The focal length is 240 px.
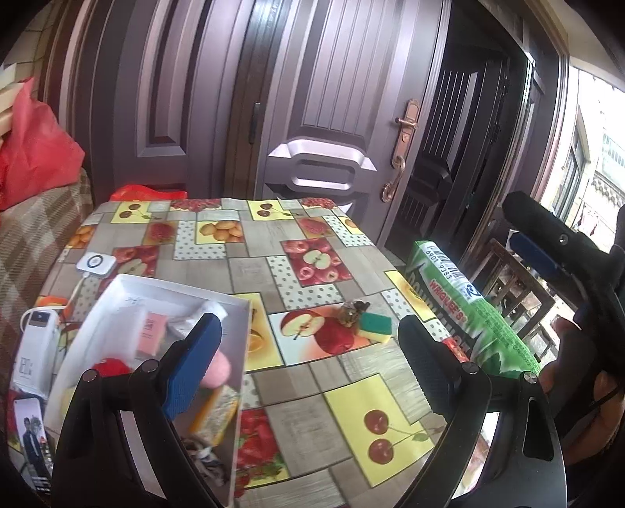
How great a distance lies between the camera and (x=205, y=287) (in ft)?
1.35

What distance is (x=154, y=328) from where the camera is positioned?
27.7cm

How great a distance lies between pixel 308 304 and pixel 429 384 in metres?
0.37

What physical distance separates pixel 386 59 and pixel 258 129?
653mm

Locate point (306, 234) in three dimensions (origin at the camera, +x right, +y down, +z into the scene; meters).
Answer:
(-0.006, -0.055, 0.631)

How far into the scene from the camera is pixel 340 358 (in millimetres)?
353

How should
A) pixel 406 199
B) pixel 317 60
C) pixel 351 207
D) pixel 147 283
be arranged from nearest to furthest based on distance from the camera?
pixel 147 283 < pixel 317 60 < pixel 351 207 < pixel 406 199

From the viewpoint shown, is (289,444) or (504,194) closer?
(289,444)

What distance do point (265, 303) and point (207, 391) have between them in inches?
7.91

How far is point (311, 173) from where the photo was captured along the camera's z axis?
991mm

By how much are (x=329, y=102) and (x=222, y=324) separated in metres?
0.89

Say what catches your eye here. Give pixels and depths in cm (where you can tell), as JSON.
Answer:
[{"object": "pink puff", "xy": [220, 369], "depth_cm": 25.5}, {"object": "red pompom", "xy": [111, 367]}, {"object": "table", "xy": [254, 269], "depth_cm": 48.7}]

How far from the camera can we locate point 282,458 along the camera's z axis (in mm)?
207

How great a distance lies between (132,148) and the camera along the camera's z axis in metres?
0.68

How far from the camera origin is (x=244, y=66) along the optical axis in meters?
0.56

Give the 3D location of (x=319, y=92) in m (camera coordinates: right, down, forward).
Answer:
(0.042, -0.638, 0.785)

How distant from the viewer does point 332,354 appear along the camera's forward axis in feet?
1.17
